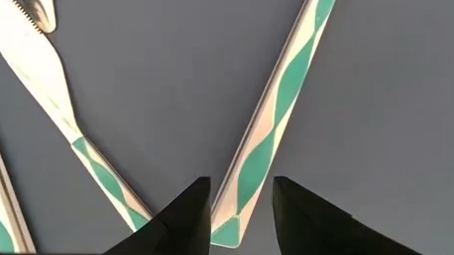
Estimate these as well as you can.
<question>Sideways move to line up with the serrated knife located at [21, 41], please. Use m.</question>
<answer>Maybe 0.084 meters left.</answer>
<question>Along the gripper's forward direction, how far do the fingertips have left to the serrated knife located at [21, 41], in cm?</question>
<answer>Around 3.2 centimeters to go.</answer>
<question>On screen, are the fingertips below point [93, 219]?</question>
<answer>No.</answer>
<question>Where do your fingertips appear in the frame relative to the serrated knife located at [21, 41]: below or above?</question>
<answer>The fingertips appear below the serrated knife located at [21, 41] in the frame.</answer>
